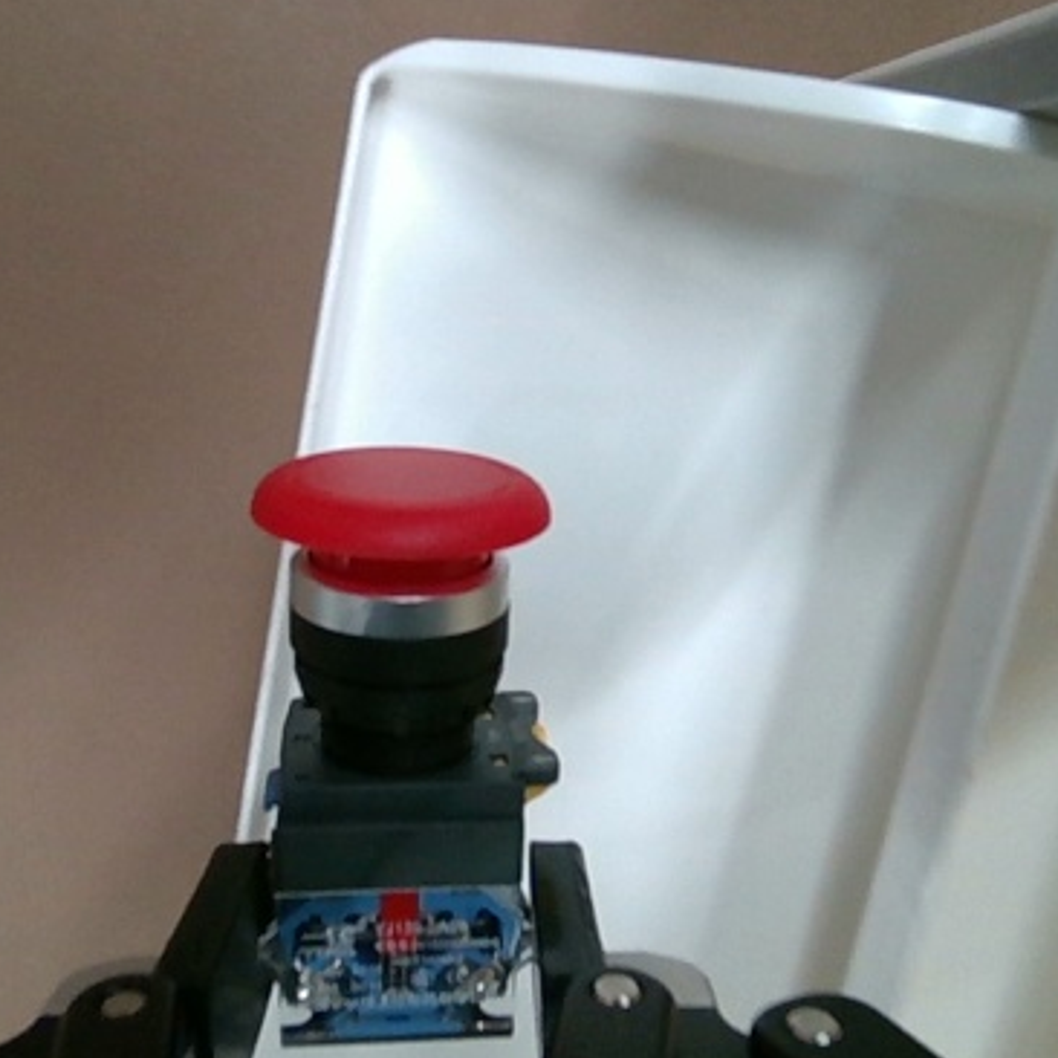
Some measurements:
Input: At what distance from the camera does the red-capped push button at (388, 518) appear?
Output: about 143 millimeters
